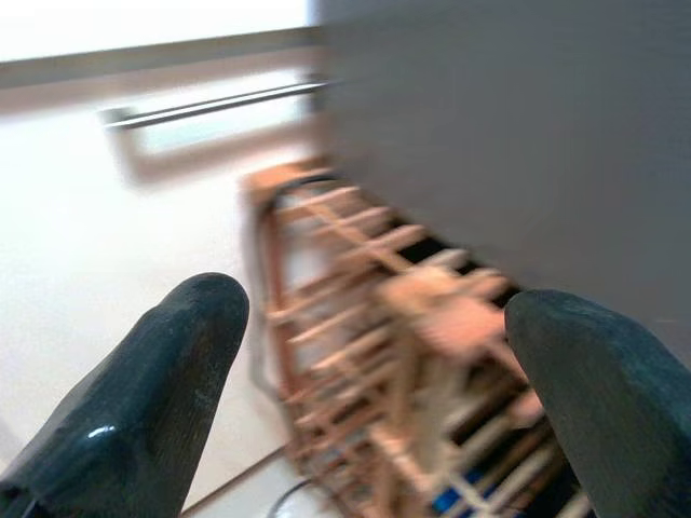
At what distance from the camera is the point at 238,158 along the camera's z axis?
1.364ft

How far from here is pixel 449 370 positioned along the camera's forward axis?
0.298 meters

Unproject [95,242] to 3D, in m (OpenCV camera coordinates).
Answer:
(-0.219, -0.016, 0.378)

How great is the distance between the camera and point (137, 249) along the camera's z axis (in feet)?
1.332

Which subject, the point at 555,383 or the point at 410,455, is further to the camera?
the point at 410,455

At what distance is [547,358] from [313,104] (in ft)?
1.290

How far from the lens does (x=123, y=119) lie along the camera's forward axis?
13.22 inches

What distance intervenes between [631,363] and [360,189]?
379mm

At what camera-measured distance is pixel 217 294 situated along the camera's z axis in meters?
0.087

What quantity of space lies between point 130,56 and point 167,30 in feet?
0.109

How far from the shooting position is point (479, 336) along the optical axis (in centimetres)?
27.7

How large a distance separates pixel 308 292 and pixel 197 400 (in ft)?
1.512

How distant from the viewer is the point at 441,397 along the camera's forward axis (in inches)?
13.02

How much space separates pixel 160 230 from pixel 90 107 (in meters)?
0.124

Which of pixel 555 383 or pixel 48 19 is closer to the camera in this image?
pixel 555 383

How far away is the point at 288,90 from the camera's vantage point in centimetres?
40.4

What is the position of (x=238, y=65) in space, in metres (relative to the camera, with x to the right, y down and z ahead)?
(-0.093, -0.164, 0.367)

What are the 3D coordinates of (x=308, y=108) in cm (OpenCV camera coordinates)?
(-4.0, -14.9, 43.0)

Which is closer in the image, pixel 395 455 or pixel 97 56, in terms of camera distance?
pixel 97 56

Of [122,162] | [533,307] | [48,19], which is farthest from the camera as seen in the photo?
[122,162]

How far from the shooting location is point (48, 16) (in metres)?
0.271

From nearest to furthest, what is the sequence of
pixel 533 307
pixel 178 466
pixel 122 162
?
1. pixel 178 466
2. pixel 533 307
3. pixel 122 162

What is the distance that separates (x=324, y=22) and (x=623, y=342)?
375 mm
